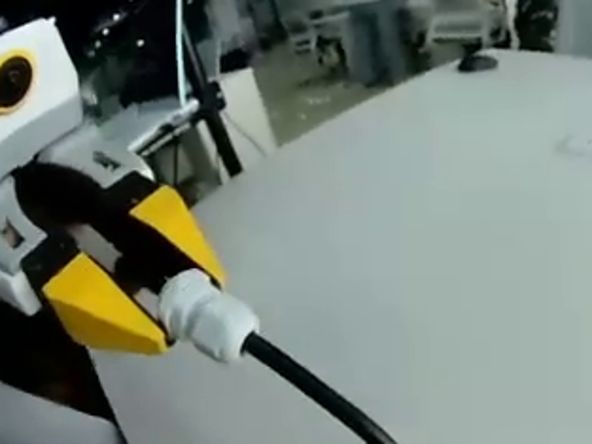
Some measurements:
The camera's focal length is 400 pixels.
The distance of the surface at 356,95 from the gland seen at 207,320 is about 355.3 cm.
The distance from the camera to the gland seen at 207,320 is 11.3 cm.
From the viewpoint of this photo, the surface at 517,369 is 22.0 cm away.
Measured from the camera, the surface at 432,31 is 271.0 cm away.
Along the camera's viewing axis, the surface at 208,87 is 73.2 cm out.
